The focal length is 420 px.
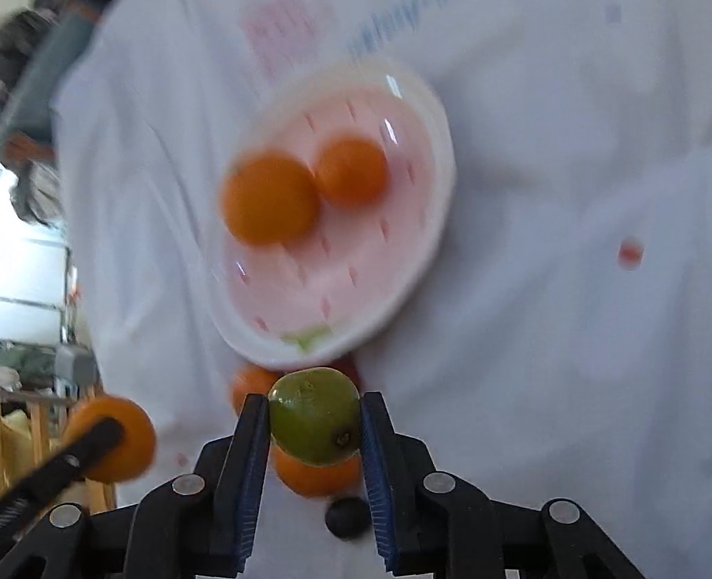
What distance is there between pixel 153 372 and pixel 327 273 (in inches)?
7.04

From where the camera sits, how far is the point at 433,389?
7.13 inches

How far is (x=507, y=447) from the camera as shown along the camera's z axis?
14.9 centimetres

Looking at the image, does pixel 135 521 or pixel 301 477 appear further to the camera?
pixel 301 477

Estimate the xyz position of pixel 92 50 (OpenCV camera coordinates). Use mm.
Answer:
(-438, -419, 522)

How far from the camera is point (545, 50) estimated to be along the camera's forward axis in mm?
173

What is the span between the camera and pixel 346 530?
17.9cm

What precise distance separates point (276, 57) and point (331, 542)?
14.56 inches

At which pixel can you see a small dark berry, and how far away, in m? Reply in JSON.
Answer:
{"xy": [346, 519], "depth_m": 0.180}

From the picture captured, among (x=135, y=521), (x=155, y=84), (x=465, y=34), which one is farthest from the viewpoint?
(x=155, y=84)

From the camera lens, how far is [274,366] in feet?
0.714

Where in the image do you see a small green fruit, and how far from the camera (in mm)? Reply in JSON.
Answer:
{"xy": [314, 416], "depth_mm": 117}

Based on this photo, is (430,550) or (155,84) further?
(155,84)

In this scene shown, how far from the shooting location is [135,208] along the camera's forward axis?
1.306 ft

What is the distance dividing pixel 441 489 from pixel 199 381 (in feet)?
0.815

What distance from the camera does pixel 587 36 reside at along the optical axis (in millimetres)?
158

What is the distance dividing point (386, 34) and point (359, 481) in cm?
27.4

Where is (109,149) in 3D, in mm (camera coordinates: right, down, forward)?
(-314, -186, 450)

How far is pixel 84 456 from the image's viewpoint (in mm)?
168
